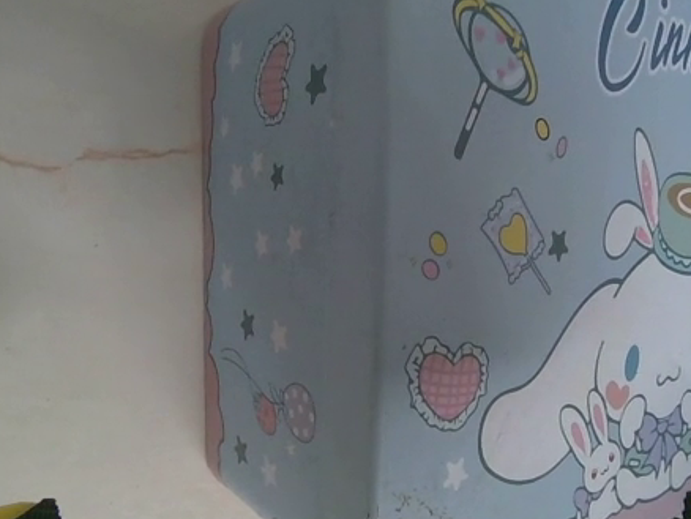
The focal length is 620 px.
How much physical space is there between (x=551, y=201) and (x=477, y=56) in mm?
30

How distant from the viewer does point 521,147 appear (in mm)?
107

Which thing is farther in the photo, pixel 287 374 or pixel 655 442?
pixel 655 442

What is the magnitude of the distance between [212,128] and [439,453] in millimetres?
91

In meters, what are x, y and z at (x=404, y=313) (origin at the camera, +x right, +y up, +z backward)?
(0.009, -0.008, -0.096)

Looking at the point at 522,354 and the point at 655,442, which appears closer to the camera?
the point at 522,354

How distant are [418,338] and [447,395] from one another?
0.041 ft

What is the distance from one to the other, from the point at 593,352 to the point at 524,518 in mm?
36

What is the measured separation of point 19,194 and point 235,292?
0.05 meters

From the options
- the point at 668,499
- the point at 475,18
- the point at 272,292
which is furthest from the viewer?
the point at 668,499

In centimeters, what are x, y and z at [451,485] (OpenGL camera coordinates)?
(1.8, -3.9, -10.4)

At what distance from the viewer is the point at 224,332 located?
145mm

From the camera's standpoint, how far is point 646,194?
5.14 inches

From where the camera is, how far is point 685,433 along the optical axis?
0.496ft

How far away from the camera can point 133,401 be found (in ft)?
0.49

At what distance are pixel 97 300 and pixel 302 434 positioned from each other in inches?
2.39

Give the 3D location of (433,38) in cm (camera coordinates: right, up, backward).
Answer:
(1.3, 3.3, -9.6)

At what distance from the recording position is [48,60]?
13.3 cm

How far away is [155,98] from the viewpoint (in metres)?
0.15

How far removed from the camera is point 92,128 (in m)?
0.14

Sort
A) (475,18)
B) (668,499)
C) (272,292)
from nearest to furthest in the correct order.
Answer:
(475,18)
(272,292)
(668,499)

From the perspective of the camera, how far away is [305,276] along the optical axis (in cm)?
11.1
